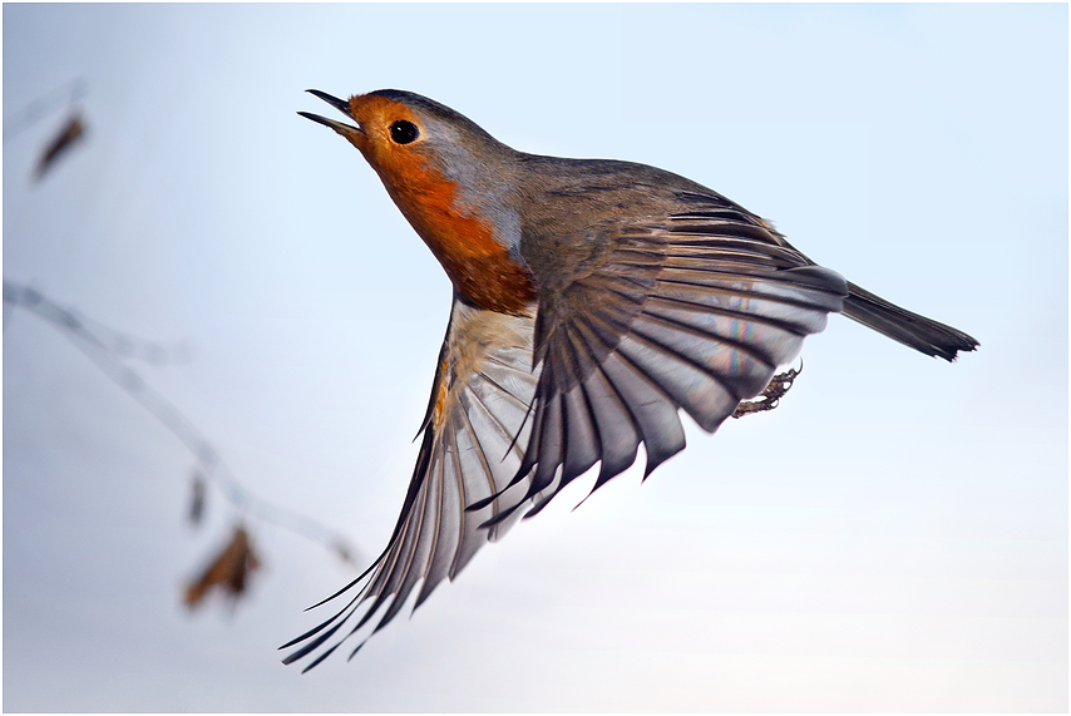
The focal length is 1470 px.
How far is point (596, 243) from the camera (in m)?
0.284
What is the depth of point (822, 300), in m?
0.263
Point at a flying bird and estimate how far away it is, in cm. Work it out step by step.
Location: (571, 330)
Opposite edges: (285, 646), (761, 220)
Size in pixels = √((761 - 285)² + (646 - 220)²) = 639 px
True size ≈ 12.5 cm
Depth = focal length · true size / size in pixels = 1470 · 12.5 / 639 = 28.8 cm
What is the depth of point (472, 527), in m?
0.316
